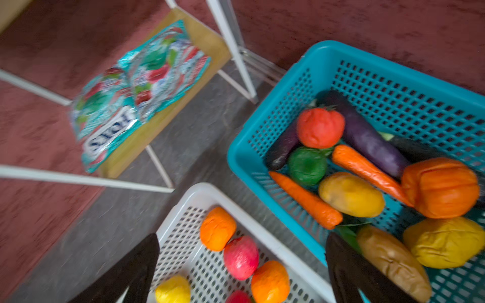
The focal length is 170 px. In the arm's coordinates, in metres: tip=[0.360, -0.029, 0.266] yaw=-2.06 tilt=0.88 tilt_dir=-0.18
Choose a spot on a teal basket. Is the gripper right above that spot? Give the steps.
Teal basket: pixel (393, 68)
Spot straight below the gripper: (284, 223)
Gap right in the picture ≈ 0.177 m
Gap up in the picture ≈ 0.193 m
Picture right, in the arm's axes = (cos(yaw), sin(yaw)) = (cos(-2.06), sin(-2.06)) = (-0.470, -0.883)
Picture up, in the arm's axes = (-sin(yaw), cos(yaw)) = (0.883, -0.470)
Move = gap right × picture right + gap up × picture up = 0.177 × (-0.470, -0.883) + 0.193 × (0.883, -0.470) = (0.087, -0.247) m
Target = tip + move = (0.360, -0.029) + (0.087, -0.247) = (0.447, -0.276) m
Length of the move = √(0.087² + (-0.247)²) = 0.262 m
Lined up (within 0.02 m)? 0.262 ≥ 0.02, so no
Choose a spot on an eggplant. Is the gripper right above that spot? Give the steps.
Eggplant: pixel (367, 139)
Spot straight below the gripper: (284, 223)
Gap right in the picture ≈ 0.150 m
Gap up in the picture ≈ 0.123 m
Picture right, in the arm's axes = (cos(yaw), sin(yaw)) = (cos(-2.06), sin(-2.06)) = (-0.470, -0.883)
Picture up, in the arm's axes = (-sin(yaw), cos(yaw)) = (0.883, -0.470)
Move = gap right × picture right + gap up × picture up = 0.150 × (-0.470, -0.883) + 0.123 × (0.883, -0.470) = (0.038, -0.190) m
Target = tip + move = (0.360, -0.029) + (0.038, -0.190) = (0.398, -0.219) m
Length of the move = √(0.038² + (-0.190)²) = 0.194 m
Lined up (within 0.02 m)? 0.194 ≥ 0.02, so no
